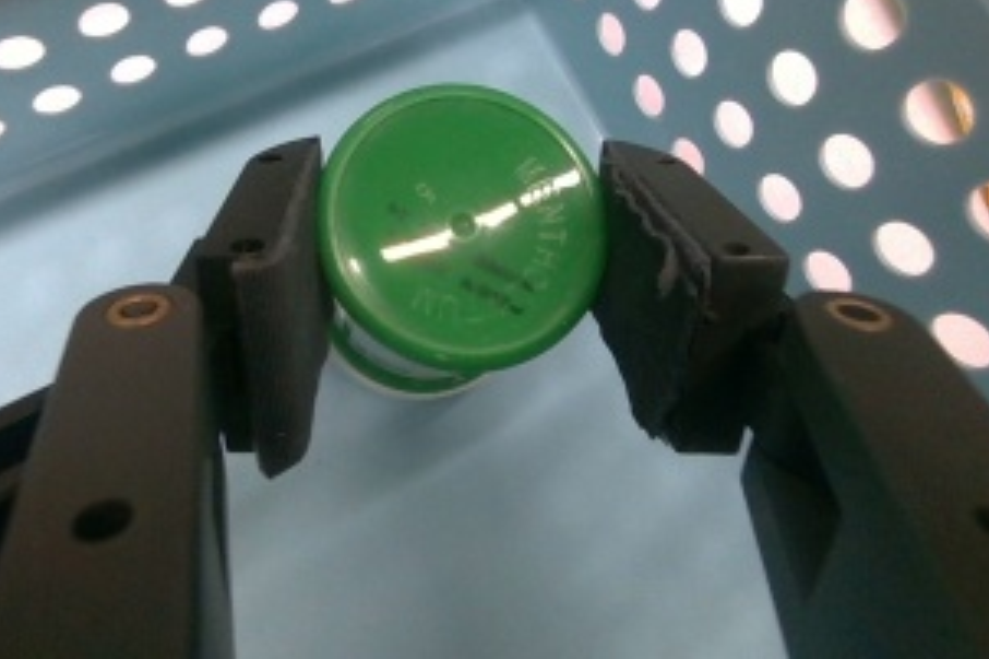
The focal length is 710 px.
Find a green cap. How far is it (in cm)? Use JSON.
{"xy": [463, 211], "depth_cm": 8.7}
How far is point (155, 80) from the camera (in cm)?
13.9
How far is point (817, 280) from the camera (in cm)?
12.1
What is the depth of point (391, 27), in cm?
16.0
